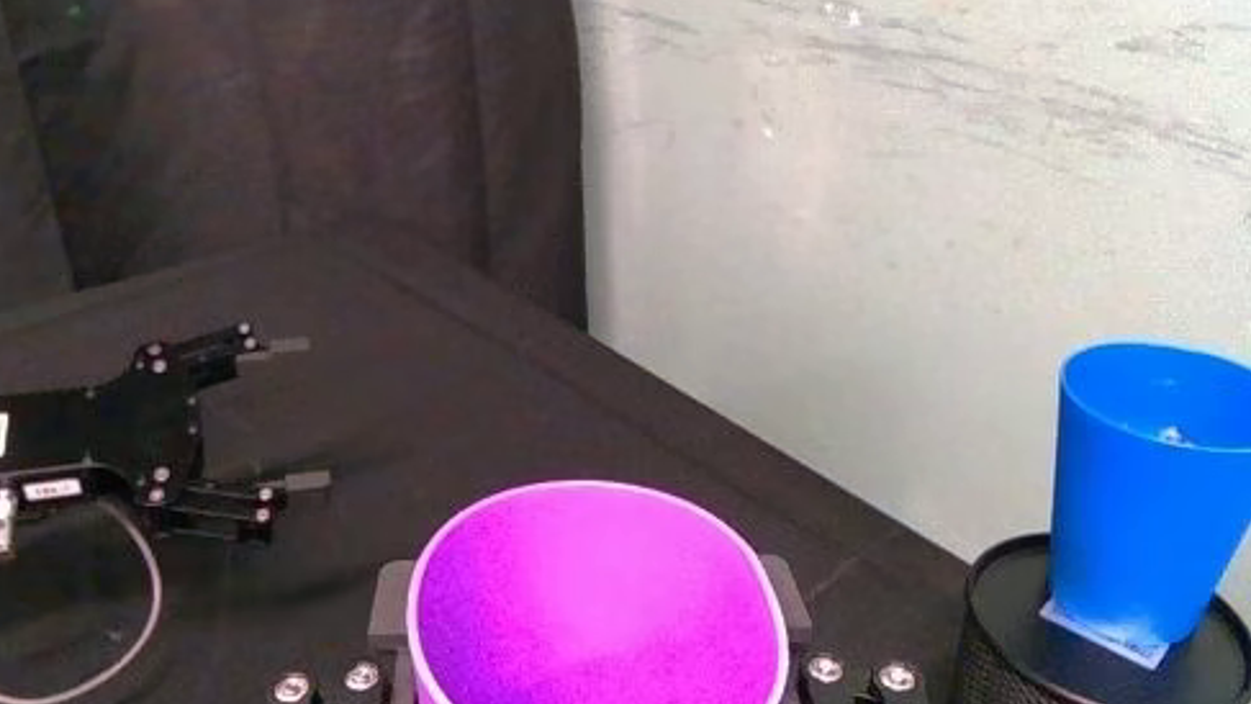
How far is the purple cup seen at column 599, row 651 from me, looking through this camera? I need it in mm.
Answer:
168 mm.
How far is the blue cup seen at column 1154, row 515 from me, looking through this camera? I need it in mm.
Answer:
291 mm.
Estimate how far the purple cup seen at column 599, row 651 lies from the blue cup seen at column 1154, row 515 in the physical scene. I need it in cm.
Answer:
21.2 cm.
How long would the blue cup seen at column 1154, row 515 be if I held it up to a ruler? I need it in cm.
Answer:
9.6 cm.
